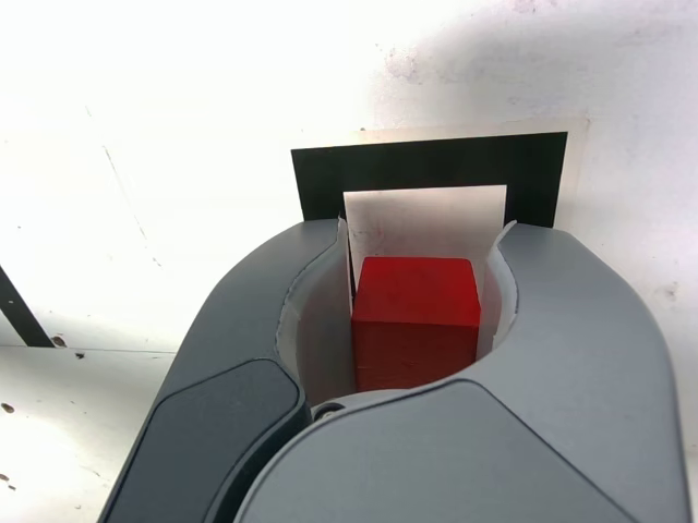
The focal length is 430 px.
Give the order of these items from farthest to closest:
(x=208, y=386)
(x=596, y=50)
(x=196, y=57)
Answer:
(x=196, y=57) > (x=596, y=50) > (x=208, y=386)

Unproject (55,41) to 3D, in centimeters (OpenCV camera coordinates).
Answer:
(-10.6, -8.0, 15.4)

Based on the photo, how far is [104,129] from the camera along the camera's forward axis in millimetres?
170

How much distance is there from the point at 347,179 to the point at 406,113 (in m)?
0.033

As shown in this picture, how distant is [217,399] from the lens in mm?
70

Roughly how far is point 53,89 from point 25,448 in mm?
302

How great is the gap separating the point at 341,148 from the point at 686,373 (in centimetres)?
18.1

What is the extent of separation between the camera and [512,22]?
0.128 m

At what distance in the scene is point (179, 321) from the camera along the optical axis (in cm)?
22.3

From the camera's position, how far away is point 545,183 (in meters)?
0.153

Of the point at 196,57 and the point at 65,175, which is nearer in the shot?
the point at 196,57

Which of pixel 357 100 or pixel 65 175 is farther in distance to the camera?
pixel 65 175

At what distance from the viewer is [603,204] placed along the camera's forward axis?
0.154 metres

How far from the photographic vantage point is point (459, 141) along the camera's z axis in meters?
0.150

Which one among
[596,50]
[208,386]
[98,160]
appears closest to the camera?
[208,386]

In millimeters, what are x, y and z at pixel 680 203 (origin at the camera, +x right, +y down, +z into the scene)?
(118, -21, 149)

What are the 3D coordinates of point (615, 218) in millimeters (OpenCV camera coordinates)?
(100, -16, 156)

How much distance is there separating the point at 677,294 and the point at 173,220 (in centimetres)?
21.2

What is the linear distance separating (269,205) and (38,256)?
132mm

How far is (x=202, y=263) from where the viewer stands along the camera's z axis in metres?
0.199

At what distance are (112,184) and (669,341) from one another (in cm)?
24.9

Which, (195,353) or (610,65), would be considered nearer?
(195,353)

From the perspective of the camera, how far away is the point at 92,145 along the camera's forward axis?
0.573 ft
